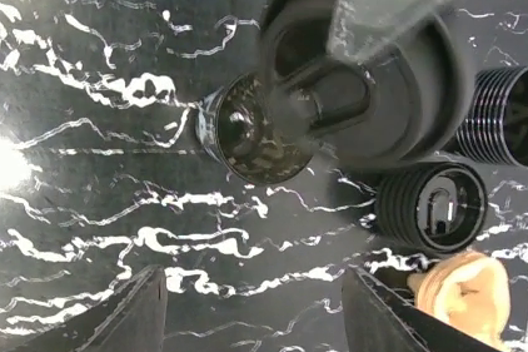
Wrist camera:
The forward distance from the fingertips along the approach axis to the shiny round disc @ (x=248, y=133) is 27 cm.
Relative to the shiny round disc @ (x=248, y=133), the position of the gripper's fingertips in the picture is lower.
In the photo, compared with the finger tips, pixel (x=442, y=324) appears lower.
